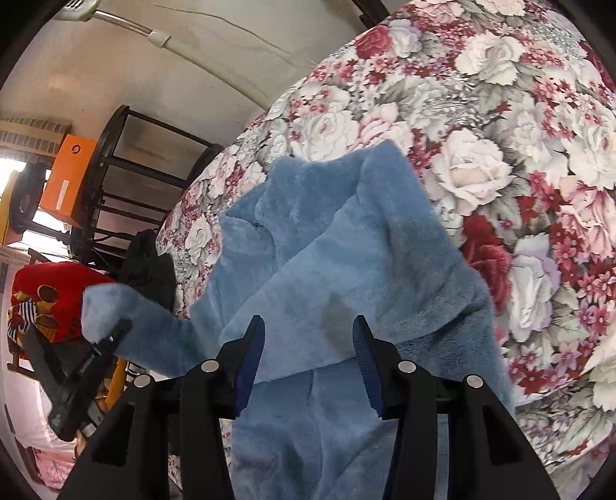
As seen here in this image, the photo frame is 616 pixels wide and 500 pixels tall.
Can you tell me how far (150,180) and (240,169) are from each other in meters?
0.869

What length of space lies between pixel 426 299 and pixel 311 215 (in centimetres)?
14.8

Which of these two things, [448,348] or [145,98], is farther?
[145,98]

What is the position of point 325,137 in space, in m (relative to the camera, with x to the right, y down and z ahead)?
(0.020, -0.151, 0.261)

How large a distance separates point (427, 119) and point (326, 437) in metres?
0.325

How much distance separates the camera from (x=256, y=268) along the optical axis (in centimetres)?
30.5

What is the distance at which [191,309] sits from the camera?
380 mm

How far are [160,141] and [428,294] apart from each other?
1.050 metres

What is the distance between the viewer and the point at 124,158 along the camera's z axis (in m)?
0.728

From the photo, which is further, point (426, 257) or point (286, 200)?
point (286, 200)

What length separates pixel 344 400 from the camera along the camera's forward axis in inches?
7.14

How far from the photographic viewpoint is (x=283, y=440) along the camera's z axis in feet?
0.707

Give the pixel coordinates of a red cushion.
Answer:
[42,300]

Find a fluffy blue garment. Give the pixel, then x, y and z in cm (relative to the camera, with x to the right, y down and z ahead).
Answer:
(347, 269), at (3.3, 0.8, 20.3)

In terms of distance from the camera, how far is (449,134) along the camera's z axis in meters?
0.166

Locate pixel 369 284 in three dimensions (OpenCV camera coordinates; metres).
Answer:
(0.050, 0.019, 0.189)

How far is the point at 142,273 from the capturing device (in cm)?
48.1

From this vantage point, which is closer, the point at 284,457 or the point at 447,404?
the point at 447,404

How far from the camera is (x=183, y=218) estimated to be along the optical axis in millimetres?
486

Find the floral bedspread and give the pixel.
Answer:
(520,135)
